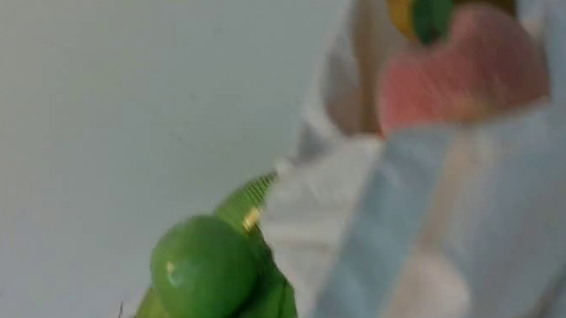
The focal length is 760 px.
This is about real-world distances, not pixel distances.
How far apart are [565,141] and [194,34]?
34.8 cm

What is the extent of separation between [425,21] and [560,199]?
117mm

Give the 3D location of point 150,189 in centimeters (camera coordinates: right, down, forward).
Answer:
(-11.8, 2.8, 67.6)

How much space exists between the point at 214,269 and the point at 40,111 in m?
0.211

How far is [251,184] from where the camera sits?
612 mm

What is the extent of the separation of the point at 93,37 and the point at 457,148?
1.241 feet

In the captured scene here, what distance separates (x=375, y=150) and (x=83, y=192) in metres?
0.411

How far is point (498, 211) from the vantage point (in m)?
0.303

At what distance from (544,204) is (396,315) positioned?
0.076 metres

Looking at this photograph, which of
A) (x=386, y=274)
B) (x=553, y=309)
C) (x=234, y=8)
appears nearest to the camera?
(x=386, y=274)

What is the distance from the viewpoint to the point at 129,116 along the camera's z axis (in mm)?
634

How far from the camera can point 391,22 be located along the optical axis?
1.479 ft

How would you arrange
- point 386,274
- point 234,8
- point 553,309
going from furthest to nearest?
1. point 234,8
2. point 553,309
3. point 386,274

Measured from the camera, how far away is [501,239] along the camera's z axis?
30.6 cm

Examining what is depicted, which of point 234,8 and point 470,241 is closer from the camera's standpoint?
point 470,241

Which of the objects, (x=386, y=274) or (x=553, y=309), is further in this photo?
(x=553, y=309)

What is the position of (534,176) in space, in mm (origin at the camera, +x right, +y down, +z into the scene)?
(101, 7, 307)

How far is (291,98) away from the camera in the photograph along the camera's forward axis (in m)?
0.621

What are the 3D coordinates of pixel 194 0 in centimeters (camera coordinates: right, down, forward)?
(-6.6, -11.8, 57.8)

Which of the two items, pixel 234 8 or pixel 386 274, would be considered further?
pixel 234 8

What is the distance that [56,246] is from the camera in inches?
28.12

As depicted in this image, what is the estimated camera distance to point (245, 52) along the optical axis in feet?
1.965

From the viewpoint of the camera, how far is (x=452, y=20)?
0.366m
